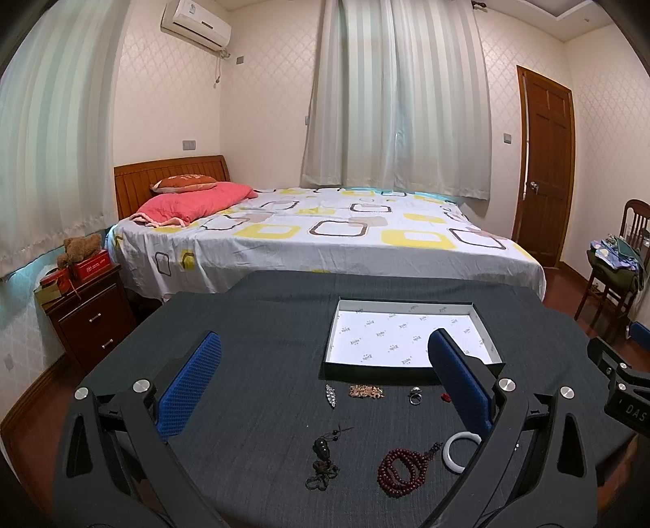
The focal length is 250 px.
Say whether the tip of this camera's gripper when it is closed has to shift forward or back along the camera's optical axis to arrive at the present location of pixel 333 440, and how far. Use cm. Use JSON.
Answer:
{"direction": "forward", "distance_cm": 14.3}

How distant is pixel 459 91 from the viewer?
151.8 centimetres

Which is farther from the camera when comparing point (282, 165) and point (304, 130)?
point (282, 165)

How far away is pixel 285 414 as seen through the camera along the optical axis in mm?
313

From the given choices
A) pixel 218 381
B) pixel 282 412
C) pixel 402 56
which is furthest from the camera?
pixel 402 56

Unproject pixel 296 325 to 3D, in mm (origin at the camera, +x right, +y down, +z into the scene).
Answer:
(-62, 133, 518)

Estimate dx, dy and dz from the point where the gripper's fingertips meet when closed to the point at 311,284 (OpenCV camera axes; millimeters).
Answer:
(-39, 27, 583)

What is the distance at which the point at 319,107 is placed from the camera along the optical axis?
180.4 cm

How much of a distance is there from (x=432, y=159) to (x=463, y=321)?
5.580 ft

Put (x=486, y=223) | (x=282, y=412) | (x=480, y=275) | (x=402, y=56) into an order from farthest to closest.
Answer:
(x=486, y=223), (x=402, y=56), (x=480, y=275), (x=282, y=412)

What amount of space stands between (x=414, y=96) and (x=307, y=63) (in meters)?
0.995

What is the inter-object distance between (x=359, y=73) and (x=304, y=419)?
2235mm

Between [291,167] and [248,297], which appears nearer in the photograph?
[248,297]

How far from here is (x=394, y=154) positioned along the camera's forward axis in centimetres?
185.0

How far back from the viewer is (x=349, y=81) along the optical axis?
1.658m

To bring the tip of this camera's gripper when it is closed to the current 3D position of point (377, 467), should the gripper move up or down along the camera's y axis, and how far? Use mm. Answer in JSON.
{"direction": "down", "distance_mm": 223}

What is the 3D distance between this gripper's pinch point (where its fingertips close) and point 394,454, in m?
0.257

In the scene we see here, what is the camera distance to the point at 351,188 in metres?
2.022

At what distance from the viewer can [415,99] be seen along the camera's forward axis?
1.624 metres

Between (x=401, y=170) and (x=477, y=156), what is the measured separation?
0.708 m

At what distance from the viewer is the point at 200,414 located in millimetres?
294

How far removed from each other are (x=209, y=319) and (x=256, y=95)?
7.280 ft

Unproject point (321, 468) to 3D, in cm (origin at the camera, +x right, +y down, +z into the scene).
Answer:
(-0.5, 25.4, 23.1)

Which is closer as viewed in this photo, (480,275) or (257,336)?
(257,336)

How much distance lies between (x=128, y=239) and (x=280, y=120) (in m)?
1.653

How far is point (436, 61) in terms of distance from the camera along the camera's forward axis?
1445 mm

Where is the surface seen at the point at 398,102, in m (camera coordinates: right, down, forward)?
(0.597, -1.303, 1.681)
